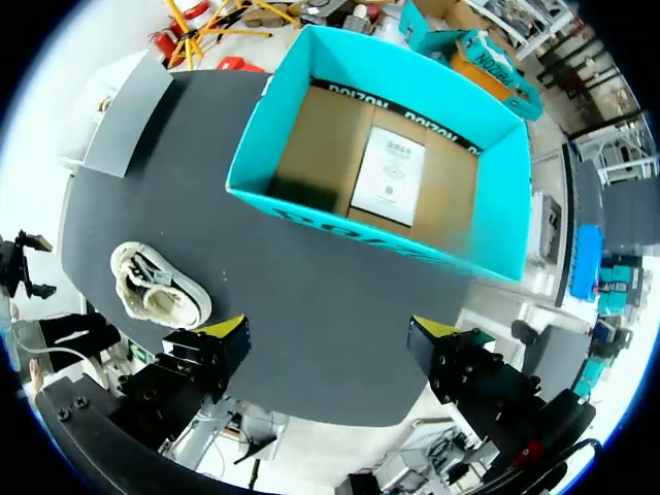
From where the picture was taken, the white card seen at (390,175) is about 0.36 m away.
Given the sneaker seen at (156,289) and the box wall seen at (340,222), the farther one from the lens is the sneaker.
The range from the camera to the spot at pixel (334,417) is 0.36 m.
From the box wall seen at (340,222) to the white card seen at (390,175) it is 0.20 m.
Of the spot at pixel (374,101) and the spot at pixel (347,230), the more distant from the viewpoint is the spot at pixel (374,101).
